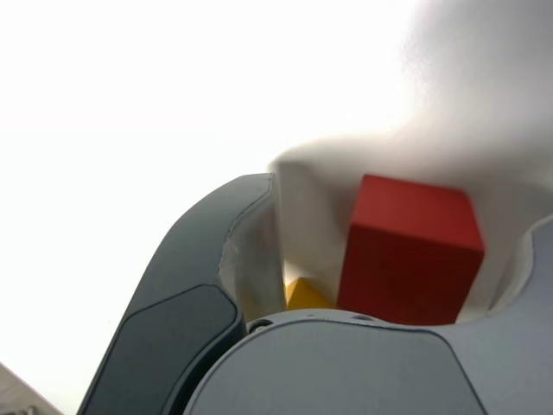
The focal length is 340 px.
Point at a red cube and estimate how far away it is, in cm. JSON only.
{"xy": [413, 258], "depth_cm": 10.7}
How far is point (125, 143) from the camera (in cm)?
17.3
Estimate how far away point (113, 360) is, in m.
0.062
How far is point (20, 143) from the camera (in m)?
0.199
